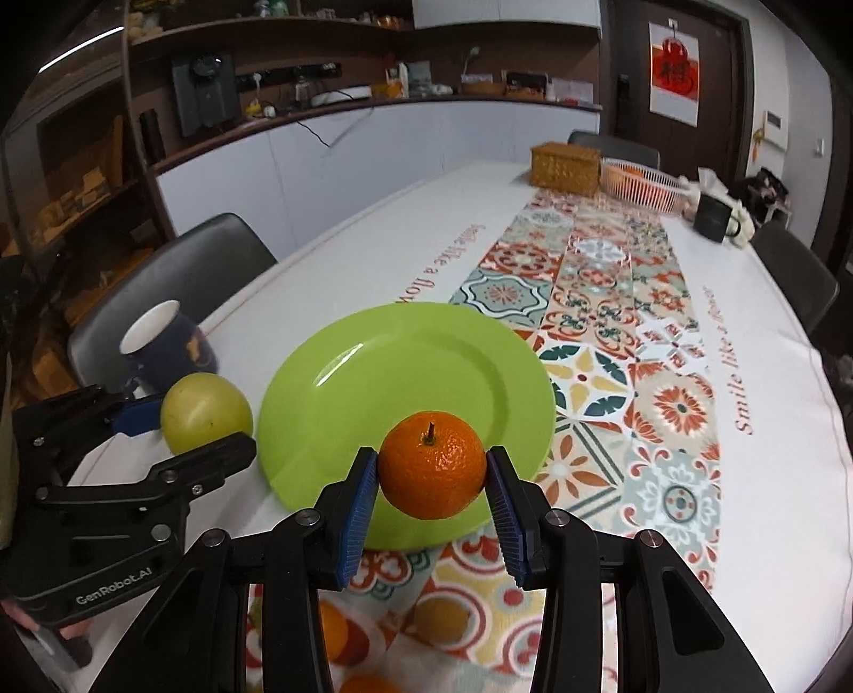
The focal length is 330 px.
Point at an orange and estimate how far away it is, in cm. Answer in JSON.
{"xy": [431, 456], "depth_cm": 10.5}
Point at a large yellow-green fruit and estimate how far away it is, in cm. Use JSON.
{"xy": [202, 410], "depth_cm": 13.4}
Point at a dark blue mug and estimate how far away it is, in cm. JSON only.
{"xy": [164, 345], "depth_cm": 21.8}
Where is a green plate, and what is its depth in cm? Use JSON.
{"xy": [392, 362], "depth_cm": 27.9}
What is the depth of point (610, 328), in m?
0.302
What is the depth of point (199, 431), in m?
0.130
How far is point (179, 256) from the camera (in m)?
0.368
